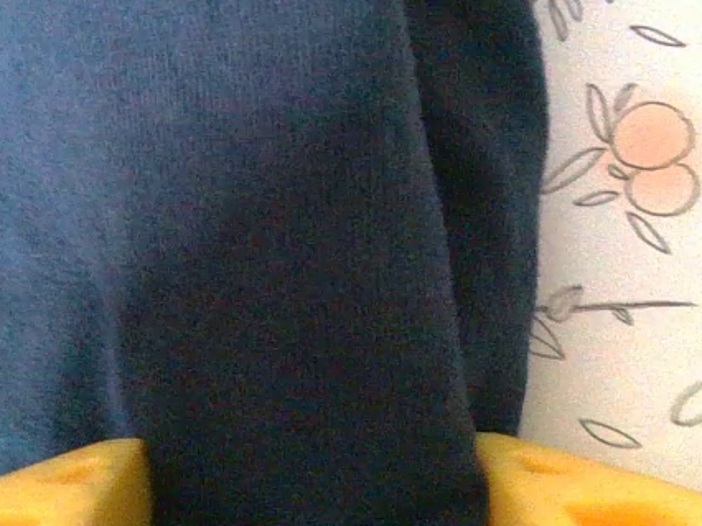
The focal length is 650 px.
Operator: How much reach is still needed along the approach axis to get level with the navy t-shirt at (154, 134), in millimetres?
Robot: Approx. 13 mm.
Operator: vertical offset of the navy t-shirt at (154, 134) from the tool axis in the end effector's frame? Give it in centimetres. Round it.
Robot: Up: 5 cm.
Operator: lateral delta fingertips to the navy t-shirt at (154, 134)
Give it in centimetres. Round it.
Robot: Left: 2 cm.
